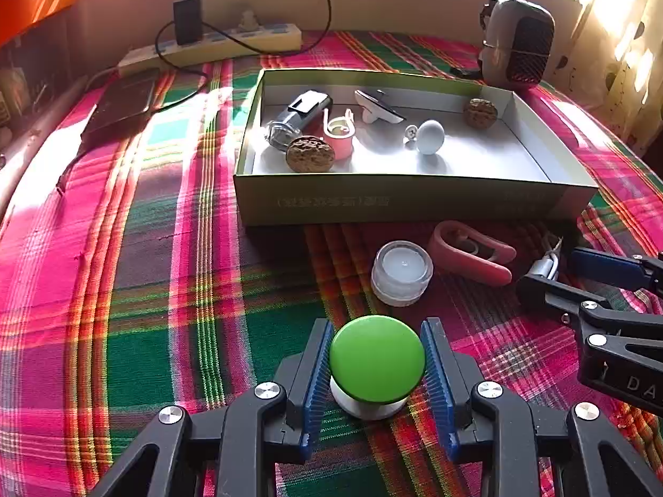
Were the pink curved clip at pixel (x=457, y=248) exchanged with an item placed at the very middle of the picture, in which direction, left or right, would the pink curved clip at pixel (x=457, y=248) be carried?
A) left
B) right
A

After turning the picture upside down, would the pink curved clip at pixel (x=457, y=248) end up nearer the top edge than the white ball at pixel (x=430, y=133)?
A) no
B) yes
B

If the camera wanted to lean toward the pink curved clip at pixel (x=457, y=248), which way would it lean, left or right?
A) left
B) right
B

